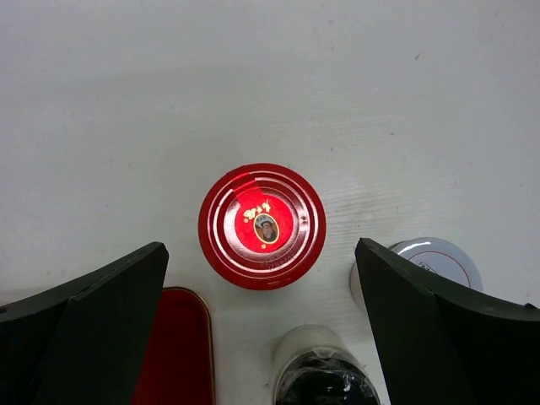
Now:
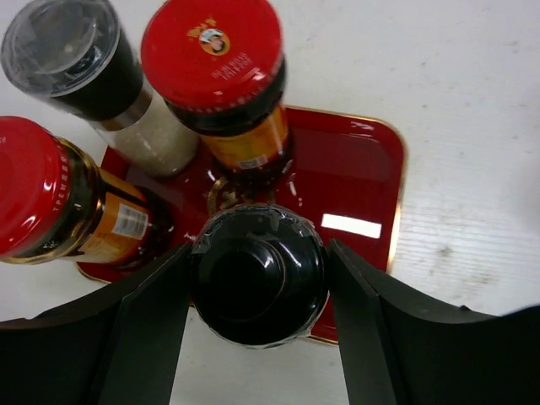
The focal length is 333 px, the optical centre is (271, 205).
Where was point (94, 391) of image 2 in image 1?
on the gripper
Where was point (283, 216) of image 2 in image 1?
moved
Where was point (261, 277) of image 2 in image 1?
moved
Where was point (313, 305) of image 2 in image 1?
moved
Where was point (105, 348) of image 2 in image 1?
on the gripper
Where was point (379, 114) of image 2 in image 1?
[186, 268]
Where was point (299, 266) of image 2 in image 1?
moved
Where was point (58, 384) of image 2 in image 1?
on the gripper
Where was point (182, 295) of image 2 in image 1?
on the gripper
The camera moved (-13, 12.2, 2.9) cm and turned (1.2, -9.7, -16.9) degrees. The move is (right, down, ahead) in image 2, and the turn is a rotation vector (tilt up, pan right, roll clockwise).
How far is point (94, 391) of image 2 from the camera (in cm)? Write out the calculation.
Match in image 1: it moves with the camera, so can't triangulate
Estimated depth ≈ 7.0 cm
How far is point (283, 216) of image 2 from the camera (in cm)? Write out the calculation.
Match in image 1: it moved, so can't triangulate
Estimated depth ≈ 13.2 cm
